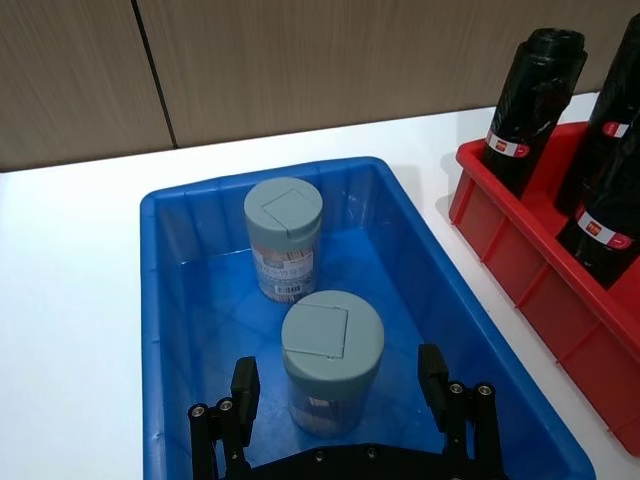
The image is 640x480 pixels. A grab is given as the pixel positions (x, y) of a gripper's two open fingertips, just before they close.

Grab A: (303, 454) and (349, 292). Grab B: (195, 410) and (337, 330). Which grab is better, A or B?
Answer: A

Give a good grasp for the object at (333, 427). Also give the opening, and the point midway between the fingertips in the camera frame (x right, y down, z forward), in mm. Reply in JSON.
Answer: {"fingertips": [[261, 348], [395, 375]], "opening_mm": 70, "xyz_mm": [3, 65, 201]}

